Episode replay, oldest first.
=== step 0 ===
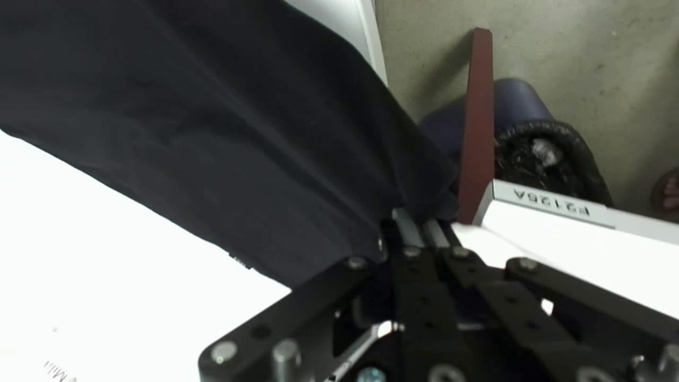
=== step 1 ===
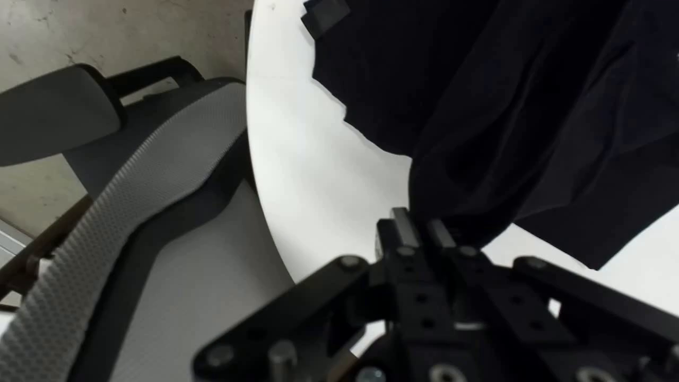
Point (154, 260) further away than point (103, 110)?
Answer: No.
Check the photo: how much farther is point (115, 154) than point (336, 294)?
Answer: Close to 62.7 centimetres.
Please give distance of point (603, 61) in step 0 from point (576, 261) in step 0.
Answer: Around 82.5 centimetres.
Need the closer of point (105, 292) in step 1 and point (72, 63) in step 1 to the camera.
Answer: Point (105, 292) in step 1 is nearer the lens.
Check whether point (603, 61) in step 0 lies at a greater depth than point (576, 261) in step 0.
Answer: Yes.
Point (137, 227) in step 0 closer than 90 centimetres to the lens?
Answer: Yes.
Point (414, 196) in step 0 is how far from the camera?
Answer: Close to 16.5 centimetres.
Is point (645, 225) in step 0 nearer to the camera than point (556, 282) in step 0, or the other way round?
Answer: Point (556, 282) in step 0 is nearer.
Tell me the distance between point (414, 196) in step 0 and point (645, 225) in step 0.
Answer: I'd say 18.6 centimetres.
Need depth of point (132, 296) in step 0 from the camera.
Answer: Its depth is about 48.8 centimetres.
